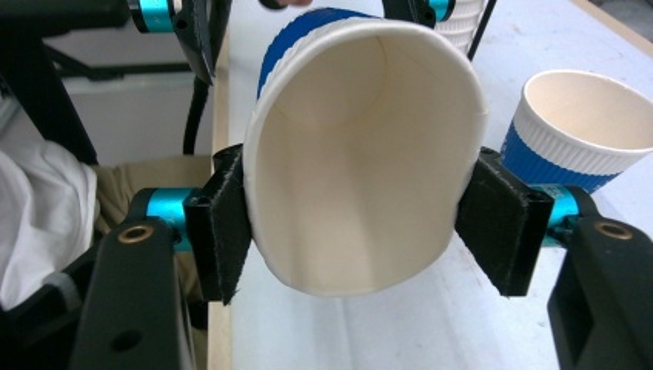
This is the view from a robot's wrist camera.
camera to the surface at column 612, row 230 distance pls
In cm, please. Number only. 6.9
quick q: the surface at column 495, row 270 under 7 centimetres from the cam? Nope
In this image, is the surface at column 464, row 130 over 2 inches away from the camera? Yep
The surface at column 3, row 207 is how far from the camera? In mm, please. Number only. 292
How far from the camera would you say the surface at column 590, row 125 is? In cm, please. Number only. 23.4
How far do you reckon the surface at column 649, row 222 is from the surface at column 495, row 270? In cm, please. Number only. 27.2
